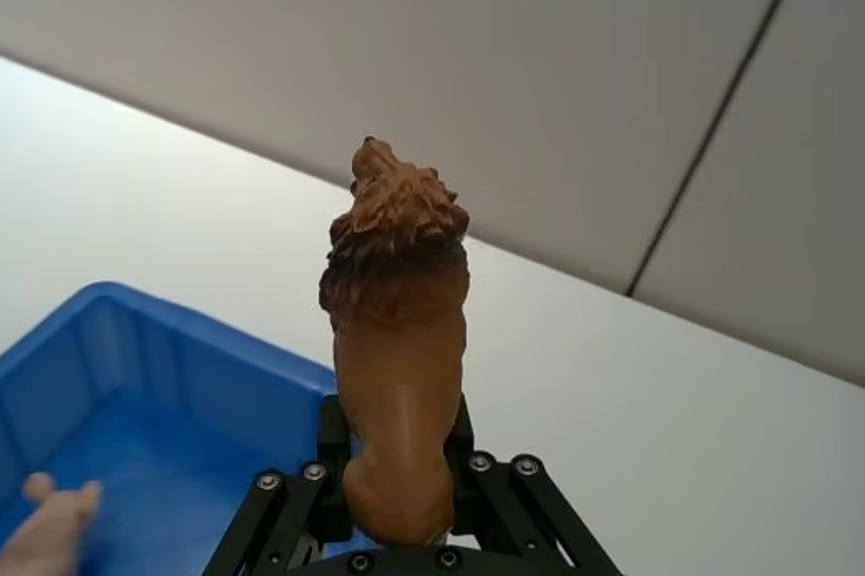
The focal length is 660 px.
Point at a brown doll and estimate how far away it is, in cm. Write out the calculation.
Position in the image: (397, 274)
Edge pixels: (334, 339), (463, 346)
Span in the image = √((463 - 334)² + (346 - 339)²) = 129 px
True span ≈ 3.0 cm
Depth = focal length × true span / span in the image = 660 × 3.0 / 129 = 15.3 cm
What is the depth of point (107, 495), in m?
0.309
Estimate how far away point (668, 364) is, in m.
0.429
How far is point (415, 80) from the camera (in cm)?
46.3
